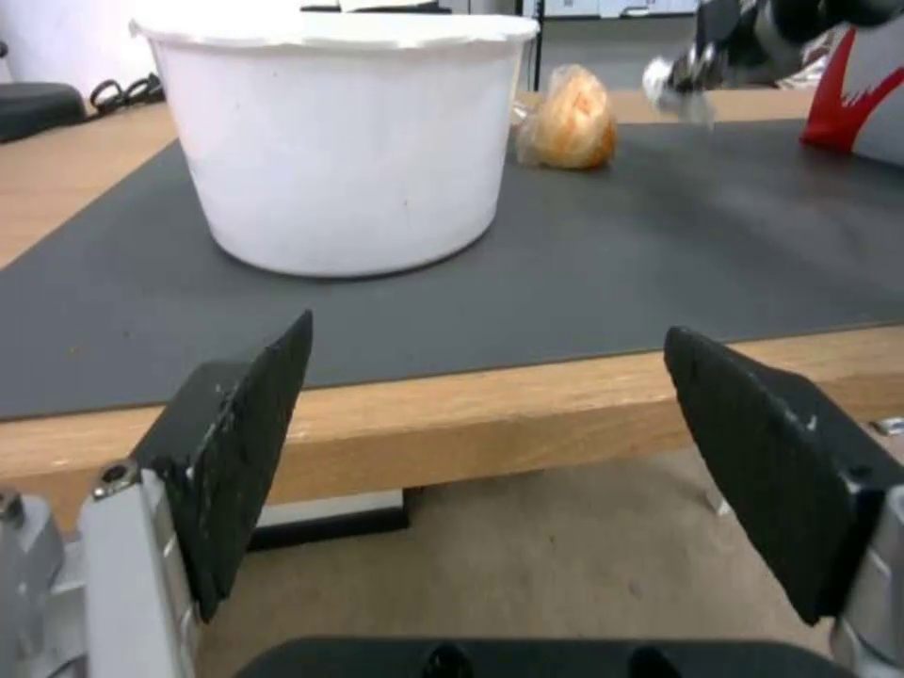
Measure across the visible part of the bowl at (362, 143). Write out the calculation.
Physical size: about 18.2 cm
Endpoints: (178, 134), (505, 151)
Apparent size = sqrt((505 - 178)^2 + (151 - 134)^2) = 327 px
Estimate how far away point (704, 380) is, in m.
0.110
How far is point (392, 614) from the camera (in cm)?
100.5
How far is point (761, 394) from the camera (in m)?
0.092
